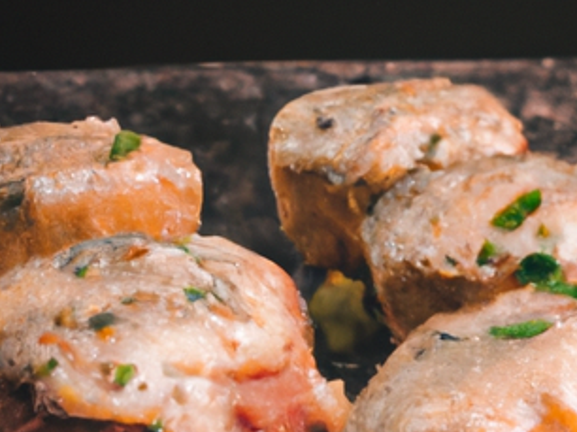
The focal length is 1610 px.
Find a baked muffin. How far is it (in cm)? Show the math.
Location: (372, 153)
Opposite edges: (278, 200), (491, 95)
Span in the image = sqrt((491 - 278)**2 + (200 - 95)**2) = 237 px
True span ~ 4.0 cm
Distance from the camera = focal length * true span / span in the image = 1610 * 4.0 / 237 = 27.2 cm
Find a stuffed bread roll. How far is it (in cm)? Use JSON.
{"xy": [506, 234], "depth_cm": 25.2}
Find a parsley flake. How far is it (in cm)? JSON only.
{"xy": [521, 329], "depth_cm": 23.1}
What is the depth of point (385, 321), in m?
0.260
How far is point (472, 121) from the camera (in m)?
0.276
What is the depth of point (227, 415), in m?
0.222
